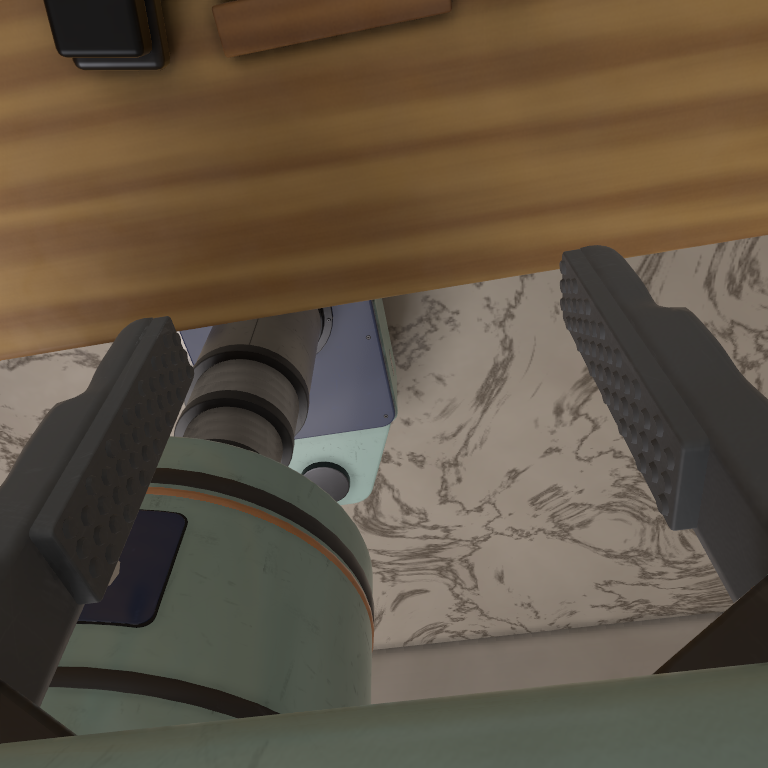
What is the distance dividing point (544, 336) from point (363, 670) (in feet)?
3.23

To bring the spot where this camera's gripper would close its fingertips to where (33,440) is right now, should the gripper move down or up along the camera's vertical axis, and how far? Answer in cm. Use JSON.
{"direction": "down", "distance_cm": 2.3}

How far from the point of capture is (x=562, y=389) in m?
1.42

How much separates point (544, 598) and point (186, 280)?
64.30 inches

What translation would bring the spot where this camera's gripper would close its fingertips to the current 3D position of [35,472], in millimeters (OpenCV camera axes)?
(-48, 27, -40)

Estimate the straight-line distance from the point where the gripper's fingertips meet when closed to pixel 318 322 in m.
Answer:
0.87

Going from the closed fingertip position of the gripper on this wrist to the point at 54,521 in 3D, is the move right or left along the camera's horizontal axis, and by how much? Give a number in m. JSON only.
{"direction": "left", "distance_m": 0.041}

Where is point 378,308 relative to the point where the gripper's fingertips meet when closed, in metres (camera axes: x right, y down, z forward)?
(-0.006, -0.115, 0.952)

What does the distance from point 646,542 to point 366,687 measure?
4.682 ft

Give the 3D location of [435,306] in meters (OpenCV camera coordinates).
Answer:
(0.106, -0.159, 1.300)

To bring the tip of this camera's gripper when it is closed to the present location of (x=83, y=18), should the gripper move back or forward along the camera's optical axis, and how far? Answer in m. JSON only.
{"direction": "forward", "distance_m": 0.213}

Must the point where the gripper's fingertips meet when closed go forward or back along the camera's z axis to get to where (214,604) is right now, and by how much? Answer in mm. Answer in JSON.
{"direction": "forward", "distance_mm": 262}

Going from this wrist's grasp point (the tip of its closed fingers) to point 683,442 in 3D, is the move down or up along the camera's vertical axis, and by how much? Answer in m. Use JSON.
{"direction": "down", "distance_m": 0.022}

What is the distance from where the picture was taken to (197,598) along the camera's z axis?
39.5 cm

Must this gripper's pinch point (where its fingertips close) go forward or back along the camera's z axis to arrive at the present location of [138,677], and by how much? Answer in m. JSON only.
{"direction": "forward", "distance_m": 0.209}

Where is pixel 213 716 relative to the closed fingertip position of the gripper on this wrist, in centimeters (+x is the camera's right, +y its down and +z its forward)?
(-9.0, 19.6, 21.1)

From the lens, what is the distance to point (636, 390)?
3.54 inches

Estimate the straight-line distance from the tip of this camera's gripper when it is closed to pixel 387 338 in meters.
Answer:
1.05

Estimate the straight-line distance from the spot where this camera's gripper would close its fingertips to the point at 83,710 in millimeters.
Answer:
304

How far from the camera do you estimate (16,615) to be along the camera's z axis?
3.13 inches
